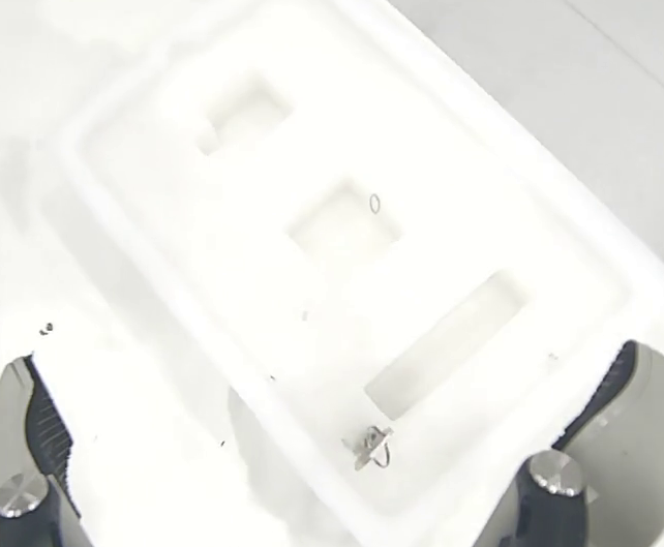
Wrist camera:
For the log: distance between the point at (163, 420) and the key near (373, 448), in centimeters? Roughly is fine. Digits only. 13
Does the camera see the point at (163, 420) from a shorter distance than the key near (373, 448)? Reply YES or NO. NO
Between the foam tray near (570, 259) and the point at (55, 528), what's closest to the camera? point at (55, 528)
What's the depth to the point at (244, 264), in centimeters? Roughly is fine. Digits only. 27
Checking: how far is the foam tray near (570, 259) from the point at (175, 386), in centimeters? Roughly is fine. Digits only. 23
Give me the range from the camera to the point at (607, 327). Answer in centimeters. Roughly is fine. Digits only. 25
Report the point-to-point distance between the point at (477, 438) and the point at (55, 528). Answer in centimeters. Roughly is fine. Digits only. 21
